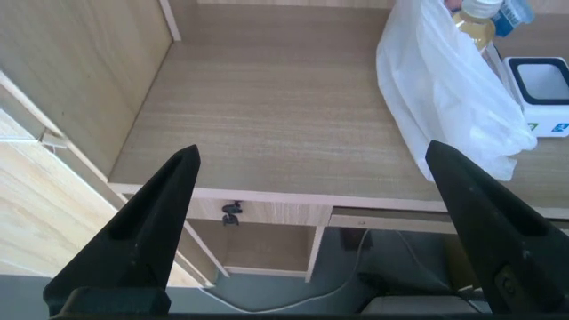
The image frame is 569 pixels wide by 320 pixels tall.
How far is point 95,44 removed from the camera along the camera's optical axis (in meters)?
0.35

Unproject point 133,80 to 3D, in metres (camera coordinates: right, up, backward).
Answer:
(-0.215, 0.128, -0.434)

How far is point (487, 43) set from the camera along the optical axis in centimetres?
35.4

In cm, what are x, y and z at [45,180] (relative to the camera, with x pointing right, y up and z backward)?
(-28.4, -1.7, -36.0)

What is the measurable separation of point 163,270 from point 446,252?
1108 mm

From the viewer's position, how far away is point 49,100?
290mm

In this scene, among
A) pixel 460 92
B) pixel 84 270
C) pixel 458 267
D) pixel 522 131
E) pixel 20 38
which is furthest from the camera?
pixel 458 267

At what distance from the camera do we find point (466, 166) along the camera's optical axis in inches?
4.11

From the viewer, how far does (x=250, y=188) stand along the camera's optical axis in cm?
37.7

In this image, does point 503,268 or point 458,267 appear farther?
point 458,267

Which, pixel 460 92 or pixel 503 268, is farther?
pixel 460 92

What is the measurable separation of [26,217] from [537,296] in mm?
607

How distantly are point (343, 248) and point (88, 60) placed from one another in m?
0.90

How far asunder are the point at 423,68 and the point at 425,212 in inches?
8.12

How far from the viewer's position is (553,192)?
379 mm

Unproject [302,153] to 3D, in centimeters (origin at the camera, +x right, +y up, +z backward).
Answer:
(3.1, 1.9, -40.8)

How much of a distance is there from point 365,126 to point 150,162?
1.015 feet

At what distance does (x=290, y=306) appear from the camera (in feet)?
3.02

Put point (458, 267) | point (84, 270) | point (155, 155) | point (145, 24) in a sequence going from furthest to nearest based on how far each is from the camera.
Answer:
1. point (458, 267)
2. point (145, 24)
3. point (155, 155)
4. point (84, 270)

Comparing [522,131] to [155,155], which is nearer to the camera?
[522,131]

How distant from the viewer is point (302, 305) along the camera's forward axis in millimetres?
919

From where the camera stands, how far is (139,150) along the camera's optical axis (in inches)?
16.20

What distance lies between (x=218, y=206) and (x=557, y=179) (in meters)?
0.47
